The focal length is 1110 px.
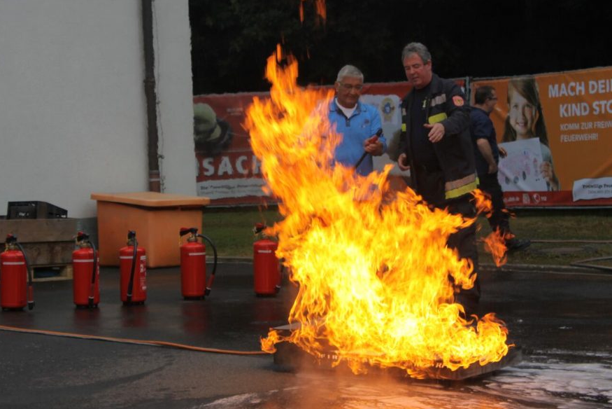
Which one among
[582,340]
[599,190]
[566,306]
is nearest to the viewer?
[582,340]

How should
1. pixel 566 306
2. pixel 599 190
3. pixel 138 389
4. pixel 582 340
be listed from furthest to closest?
pixel 599 190 → pixel 566 306 → pixel 582 340 → pixel 138 389

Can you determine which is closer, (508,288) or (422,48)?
(422,48)

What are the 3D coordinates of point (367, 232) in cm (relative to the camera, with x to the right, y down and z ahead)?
(43, 19, 781)

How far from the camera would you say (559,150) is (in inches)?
829

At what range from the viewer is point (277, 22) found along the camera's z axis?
32.0 m

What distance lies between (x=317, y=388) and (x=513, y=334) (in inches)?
100

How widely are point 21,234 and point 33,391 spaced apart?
718 centimetres

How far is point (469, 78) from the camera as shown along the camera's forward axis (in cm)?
2251

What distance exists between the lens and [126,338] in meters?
9.10

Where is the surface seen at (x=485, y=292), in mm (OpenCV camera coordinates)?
(1850, 907, 11474)

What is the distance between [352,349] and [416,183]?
6.18ft

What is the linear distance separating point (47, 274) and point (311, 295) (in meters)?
7.36

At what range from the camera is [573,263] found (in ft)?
44.2

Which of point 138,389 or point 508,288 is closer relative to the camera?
point 138,389

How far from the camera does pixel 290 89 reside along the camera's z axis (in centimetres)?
920

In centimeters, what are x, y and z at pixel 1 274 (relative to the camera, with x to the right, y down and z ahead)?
(-302, 70, 1108)

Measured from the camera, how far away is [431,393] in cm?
656

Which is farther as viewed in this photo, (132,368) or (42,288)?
(42,288)

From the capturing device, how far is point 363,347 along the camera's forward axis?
7.31 metres

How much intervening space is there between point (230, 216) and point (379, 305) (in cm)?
1813

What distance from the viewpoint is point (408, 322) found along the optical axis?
23.6 feet

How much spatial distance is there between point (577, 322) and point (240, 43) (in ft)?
80.0
